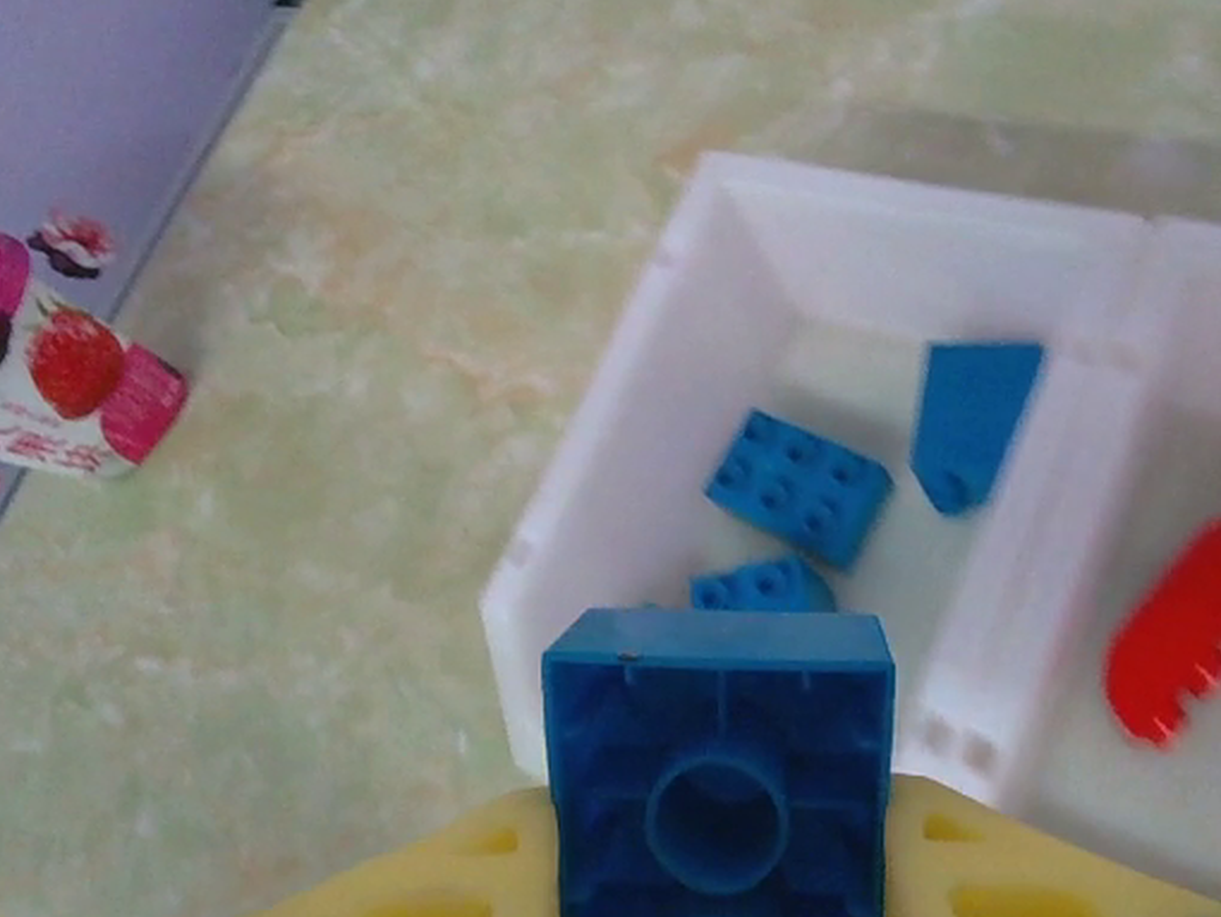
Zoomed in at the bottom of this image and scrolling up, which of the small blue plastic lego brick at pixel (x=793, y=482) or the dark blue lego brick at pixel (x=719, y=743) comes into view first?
the dark blue lego brick

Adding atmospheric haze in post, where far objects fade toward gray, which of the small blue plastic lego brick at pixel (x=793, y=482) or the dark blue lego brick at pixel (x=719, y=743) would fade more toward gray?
the small blue plastic lego brick

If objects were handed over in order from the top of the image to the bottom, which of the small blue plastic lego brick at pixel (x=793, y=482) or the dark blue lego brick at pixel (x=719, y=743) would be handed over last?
the dark blue lego brick

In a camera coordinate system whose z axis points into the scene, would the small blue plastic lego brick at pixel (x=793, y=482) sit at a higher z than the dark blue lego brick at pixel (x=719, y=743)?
yes

